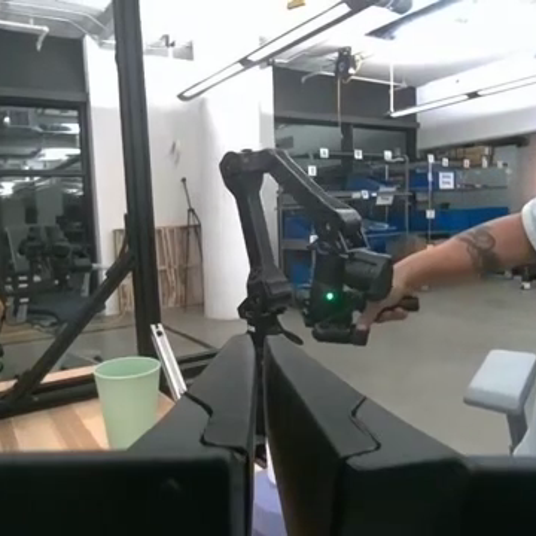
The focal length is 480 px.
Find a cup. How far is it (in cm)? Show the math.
Pixel: (127, 408)
Opposite edges: (100, 403), (157, 403)
Size in the image = 157 - 100 = 57 px
Actual size ~ 6.6 cm
Distance from the camera = focal length * actual size / size in the image = 480 * 6.6 / 57 = 55.6 cm
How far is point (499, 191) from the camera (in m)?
5.31
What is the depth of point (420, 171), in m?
5.40
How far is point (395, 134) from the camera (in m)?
5.46
